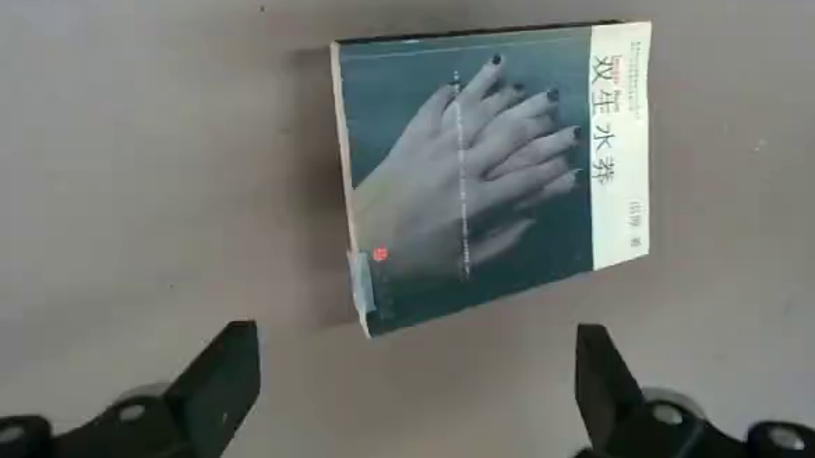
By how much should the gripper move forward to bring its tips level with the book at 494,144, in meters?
approximately 0.175 m

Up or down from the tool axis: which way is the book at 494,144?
up

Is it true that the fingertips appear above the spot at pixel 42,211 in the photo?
no

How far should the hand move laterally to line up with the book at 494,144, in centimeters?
3.2 cm to the right

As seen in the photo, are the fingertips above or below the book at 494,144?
below

